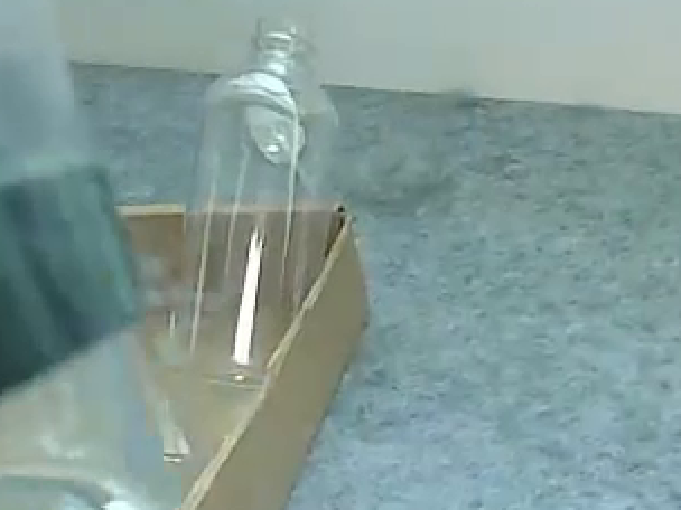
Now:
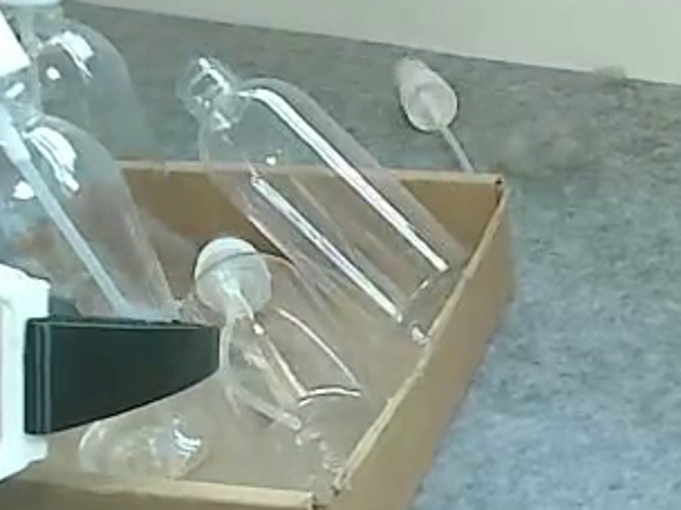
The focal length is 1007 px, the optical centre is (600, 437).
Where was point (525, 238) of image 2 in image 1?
[378, 262]
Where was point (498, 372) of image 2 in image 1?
[355, 399]
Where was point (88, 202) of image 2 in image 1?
moved
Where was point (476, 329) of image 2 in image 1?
[327, 358]
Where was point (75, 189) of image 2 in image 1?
moved
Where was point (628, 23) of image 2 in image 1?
[472, 43]
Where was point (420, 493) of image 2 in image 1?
out of view
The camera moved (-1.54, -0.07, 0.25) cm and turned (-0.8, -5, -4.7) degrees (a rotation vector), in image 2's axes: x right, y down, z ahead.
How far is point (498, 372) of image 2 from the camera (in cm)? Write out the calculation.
Same point in image 1: (355, 399)
Lens distortion: small
With the camera's turn undone = (355, 399) rotated by (0.8, 5, 4.7) degrees = (451, 370)
Shift in x = 451 − 498 = -47 px
Pixels from centre = 451 − 600 = -149 px
Depth = (focal length × move right − pixels from centre × move ahead) / shift = (1007 × (-1.54) − (-149) × 0.25) / (-47) = (-1550.78 − (-37.25)) / (-47) = -1513.53 / (-47) = 32.2 cm
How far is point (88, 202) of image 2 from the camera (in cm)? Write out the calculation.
Same point in image 1: it moved, so can't triangulate
Depth by eye ≈ 24.8 cm
